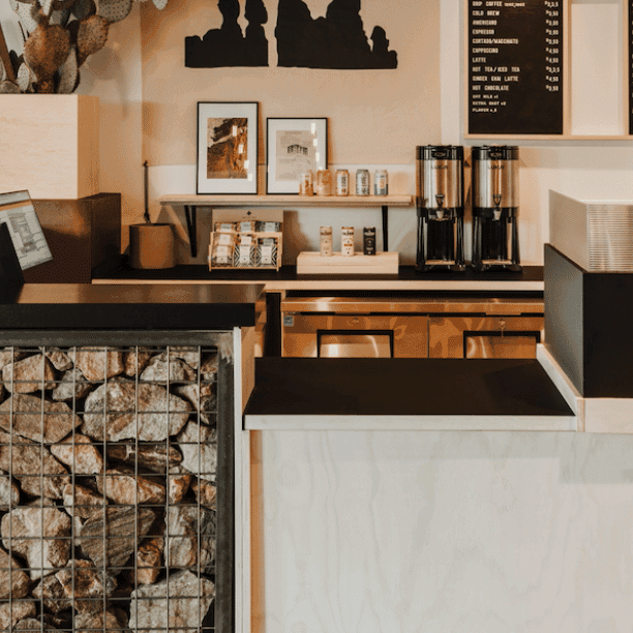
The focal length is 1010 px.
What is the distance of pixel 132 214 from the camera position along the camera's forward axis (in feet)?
15.8

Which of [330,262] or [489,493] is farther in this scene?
[330,262]

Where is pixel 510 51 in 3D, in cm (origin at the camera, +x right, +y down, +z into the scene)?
(90, -123, 456)

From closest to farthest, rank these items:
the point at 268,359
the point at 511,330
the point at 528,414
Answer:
1. the point at 528,414
2. the point at 268,359
3. the point at 511,330

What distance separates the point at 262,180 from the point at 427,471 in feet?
9.21

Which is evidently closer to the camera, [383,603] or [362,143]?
[383,603]

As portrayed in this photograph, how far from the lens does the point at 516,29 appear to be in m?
4.54

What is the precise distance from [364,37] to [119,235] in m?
1.48

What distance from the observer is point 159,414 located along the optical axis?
2187mm

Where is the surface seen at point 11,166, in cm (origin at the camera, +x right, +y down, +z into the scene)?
(-129, -64, 431)

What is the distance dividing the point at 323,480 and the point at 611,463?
625 mm

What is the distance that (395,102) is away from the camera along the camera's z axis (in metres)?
4.69

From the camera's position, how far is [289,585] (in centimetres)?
223

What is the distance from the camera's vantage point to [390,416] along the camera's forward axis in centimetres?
215

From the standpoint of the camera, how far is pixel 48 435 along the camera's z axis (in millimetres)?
2205

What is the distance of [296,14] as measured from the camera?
4.65 m

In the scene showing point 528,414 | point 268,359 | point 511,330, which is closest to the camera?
point 528,414

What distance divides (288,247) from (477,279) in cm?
100

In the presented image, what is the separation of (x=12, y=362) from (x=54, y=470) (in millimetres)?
247

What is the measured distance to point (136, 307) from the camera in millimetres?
2119

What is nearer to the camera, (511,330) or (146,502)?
(146,502)

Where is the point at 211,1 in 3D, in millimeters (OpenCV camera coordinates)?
(-491, -1475, 4665)

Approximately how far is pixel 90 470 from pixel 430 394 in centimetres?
76
